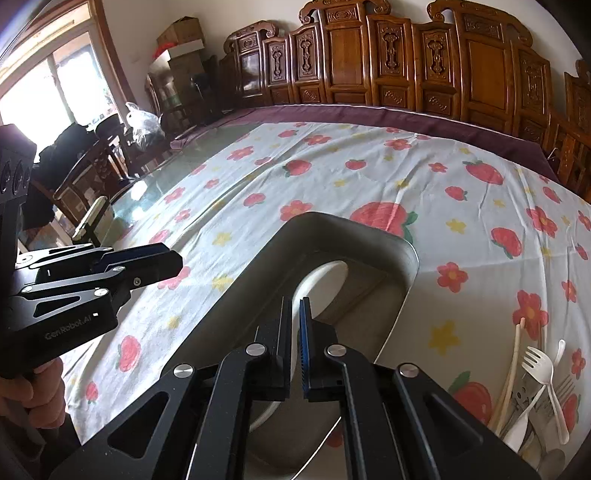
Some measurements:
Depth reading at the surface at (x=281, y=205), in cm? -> 32.4 centimeters
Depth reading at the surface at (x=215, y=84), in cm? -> 144.1 centimeters
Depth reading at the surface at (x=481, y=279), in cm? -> 17.7 centimeters
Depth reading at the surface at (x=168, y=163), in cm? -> 64.1 centimeters
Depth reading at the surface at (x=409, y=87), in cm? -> 80.2 centimeters
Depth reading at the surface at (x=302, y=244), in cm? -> 22.7 centimeters
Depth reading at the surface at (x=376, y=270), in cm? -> 21.1 centimeters
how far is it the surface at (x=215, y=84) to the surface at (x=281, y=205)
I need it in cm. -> 174.0 centimeters
